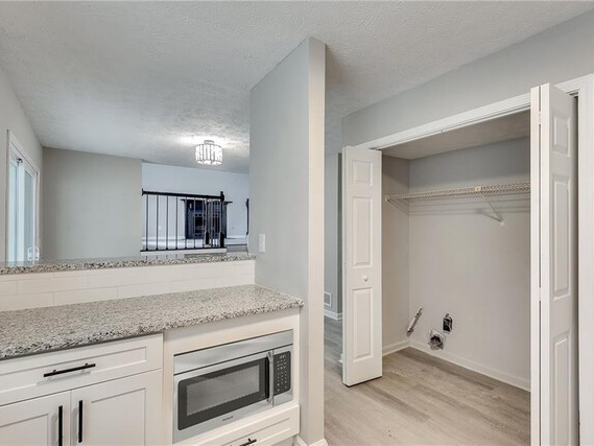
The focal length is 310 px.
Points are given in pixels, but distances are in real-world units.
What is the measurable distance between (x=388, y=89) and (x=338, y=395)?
2.57 m

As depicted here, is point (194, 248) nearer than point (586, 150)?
No

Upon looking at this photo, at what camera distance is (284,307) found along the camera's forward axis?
1868 millimetres

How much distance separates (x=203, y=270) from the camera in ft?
7.24

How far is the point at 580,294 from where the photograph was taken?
1.65 metres

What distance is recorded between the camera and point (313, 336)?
6.27 ft

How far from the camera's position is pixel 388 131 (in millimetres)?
2720

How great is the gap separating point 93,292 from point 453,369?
318cm

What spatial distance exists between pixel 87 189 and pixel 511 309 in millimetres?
5744

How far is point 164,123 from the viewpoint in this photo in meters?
3.46

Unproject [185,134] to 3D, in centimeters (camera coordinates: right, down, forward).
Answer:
(-140, -111, 387)

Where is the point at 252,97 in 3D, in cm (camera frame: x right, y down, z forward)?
(-37, -104, 257)

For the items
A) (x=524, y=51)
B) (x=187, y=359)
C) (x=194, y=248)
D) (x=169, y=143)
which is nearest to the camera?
(x=187, y=359)

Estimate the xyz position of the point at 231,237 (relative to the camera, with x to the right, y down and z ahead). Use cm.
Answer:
(-181, 40, 846)

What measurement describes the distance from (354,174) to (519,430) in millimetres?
2181

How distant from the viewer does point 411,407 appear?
7.91 feet

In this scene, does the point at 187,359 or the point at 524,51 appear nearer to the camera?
the point at 187,359

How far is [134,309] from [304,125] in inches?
57.3

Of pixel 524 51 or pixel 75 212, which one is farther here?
pixel 75 212

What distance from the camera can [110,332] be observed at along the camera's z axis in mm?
1357

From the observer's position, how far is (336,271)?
4694mm

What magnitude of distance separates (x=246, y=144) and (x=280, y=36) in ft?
8.66

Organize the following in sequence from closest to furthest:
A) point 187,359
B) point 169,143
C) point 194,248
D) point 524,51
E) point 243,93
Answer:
point 187,359 < point 524,51 < point 243,93 < point 169,143 < point 194,248
